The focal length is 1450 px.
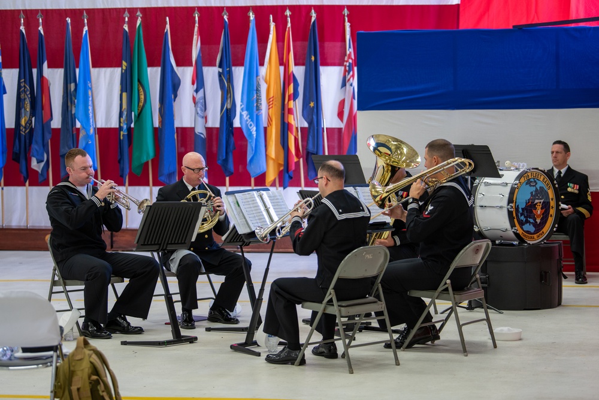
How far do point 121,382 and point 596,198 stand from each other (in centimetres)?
1048

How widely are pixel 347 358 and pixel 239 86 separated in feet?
44.4

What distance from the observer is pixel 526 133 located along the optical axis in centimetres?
1858

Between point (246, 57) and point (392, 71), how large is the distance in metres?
4.11

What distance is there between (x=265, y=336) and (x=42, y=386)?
7.63ft

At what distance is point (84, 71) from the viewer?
22500mm

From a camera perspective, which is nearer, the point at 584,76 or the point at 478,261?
the point at 478,261

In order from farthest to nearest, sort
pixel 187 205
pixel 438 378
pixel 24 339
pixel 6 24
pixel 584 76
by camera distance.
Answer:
pixel 6 24
pixel 584 76
pixel 187 205
pixel 438 378
pixel 24 339

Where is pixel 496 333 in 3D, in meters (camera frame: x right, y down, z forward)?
(1.63, 1.10, 11.99)

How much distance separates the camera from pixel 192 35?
23.4 meters

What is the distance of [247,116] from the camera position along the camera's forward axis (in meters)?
22.2

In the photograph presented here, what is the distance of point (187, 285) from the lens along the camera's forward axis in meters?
12.9

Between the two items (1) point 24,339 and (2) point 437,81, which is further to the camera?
(2) point 437,81

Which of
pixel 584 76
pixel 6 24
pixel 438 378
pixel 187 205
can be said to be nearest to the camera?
pixel 438 378

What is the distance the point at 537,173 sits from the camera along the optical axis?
47.8 ft

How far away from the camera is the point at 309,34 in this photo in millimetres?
22516

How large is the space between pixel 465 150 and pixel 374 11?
9.41m

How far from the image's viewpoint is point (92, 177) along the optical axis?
41.7 ft

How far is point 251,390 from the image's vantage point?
9.19 m

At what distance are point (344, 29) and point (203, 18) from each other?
7.59 feet

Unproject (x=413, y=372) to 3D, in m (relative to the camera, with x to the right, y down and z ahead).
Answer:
(0.78, 1.18, 9.95)

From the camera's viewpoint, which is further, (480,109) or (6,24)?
(6,24)

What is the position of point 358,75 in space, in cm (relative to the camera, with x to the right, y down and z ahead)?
(76, -160, 1878)
